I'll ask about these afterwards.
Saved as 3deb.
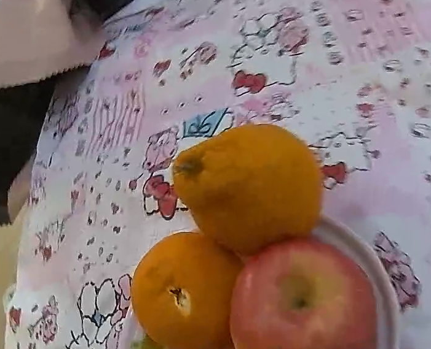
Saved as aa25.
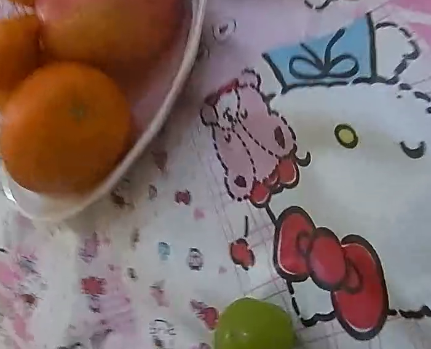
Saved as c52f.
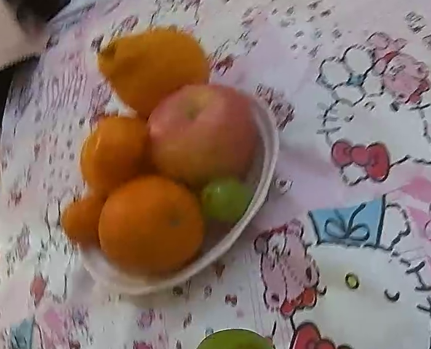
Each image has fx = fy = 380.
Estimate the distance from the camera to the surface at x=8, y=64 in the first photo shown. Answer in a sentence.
The camera sees the surface at x=8, y=64 in the first photo shown at a depth of 46.8 centimetres.
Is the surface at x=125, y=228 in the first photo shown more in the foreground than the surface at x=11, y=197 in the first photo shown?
yes
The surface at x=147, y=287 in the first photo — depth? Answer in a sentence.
The depth of the surface at x=147, y=287 in the first photo is 22.9 centimetres.
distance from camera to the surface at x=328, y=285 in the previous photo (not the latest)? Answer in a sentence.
The range from the camera to the surface at x=328, y=285 in the previous photo (not the latest) is 13.3 centimetres.
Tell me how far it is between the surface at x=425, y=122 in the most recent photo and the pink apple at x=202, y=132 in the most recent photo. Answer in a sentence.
The pink apple at x=202, y=132 in the most recent photo lies at a distance from the surface at x=425, y=122 in the most recent photo of about 15.3 centimetres.
